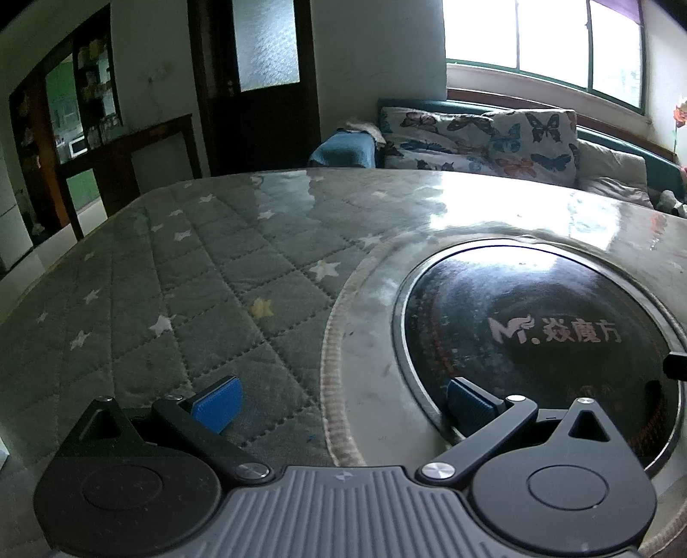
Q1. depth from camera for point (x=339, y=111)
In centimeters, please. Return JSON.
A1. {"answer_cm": 165.1}

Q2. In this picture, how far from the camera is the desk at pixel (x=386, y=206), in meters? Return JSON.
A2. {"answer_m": 0.343}

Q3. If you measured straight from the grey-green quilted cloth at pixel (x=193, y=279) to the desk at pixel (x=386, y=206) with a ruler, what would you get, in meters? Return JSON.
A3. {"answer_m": 0.215}

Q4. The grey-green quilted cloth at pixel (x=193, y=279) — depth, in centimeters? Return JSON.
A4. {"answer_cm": 25.2}

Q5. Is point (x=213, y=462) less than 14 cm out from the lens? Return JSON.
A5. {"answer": true}

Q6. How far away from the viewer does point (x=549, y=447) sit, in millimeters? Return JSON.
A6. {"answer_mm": 60}

